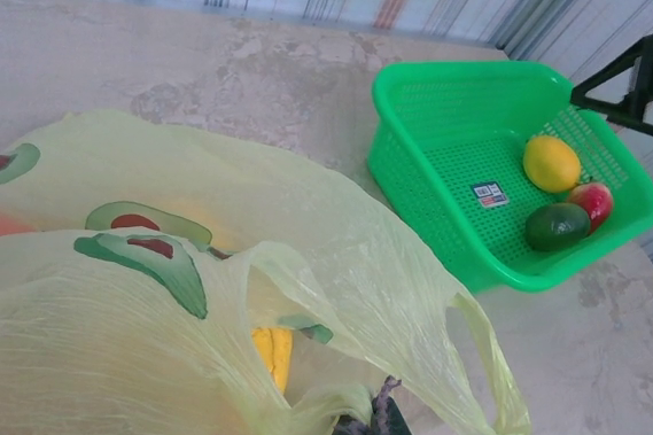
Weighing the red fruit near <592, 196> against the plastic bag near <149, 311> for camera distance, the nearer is the plastic bag.
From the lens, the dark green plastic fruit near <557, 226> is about 520mm away.
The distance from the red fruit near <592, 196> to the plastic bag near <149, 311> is 565mm.
